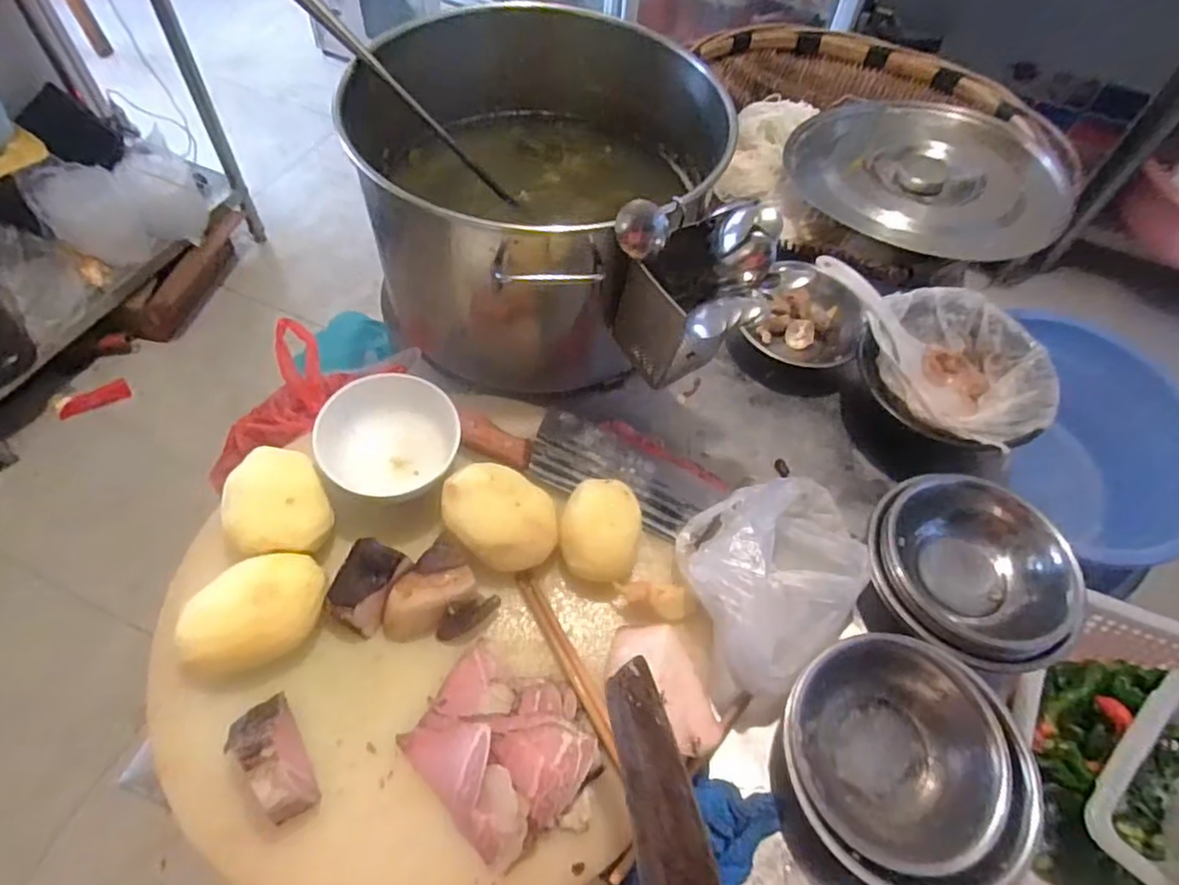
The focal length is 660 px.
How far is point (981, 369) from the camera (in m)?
0.610
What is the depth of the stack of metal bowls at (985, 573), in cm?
54.0
